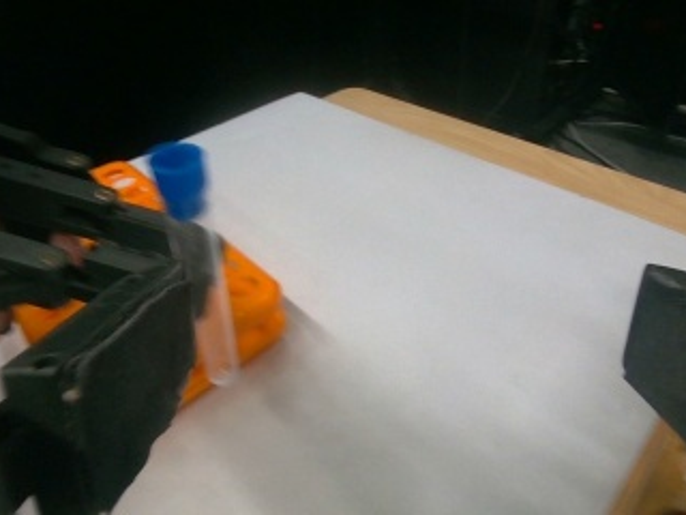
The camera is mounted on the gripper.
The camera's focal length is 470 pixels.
A string stretched from the spot at (266,74) to the spot at (397,185) would measure 105.3 centimetres.
The direct distance between the spot at (275,335) and the spot at (118,59) works out to 98.8 centimetres.
The depth of the spot at (397,185) is 44.0 centimetres.
The distance from the spot at (309,84) to the spot at (228,123) is 99.6 centimetres.
Behind the spot at (369,329), at a greater camera distance, sits the spot at (118,59), by 72.1 centimetres.
Looking through the camera, the spot at (309,84) is about 149.9 centimetres away.
In this image, the depth of the spot at (275,335) is roughly 29.2 centimetres.
